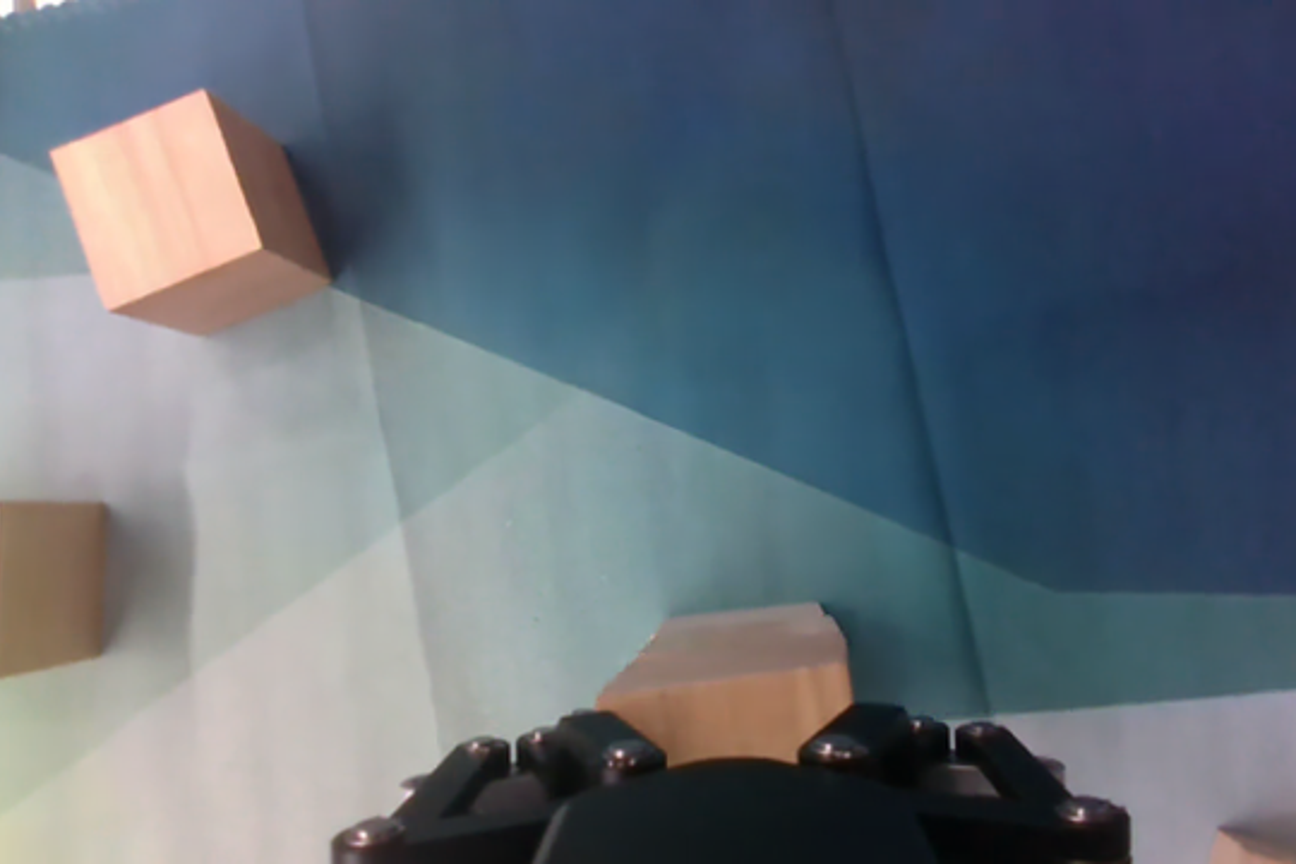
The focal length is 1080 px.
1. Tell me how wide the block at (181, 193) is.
That'd be about 3.1 inches.
